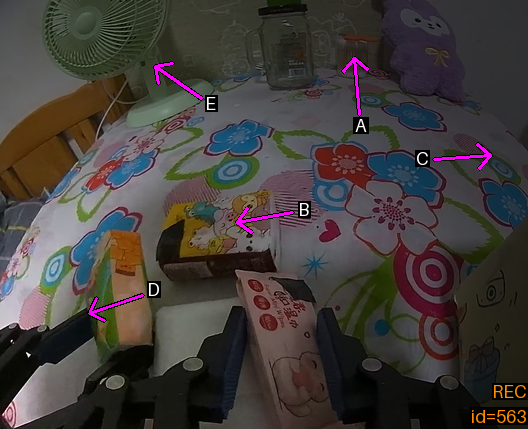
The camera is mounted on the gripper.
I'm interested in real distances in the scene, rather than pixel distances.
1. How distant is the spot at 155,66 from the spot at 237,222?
38.9 cm
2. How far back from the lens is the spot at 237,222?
14.9 cm
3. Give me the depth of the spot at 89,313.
11.5 cm
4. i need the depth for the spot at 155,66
37.3 cm
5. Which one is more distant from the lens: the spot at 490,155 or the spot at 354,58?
the spot at 354,58
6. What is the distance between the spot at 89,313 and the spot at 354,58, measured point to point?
47.2 cm
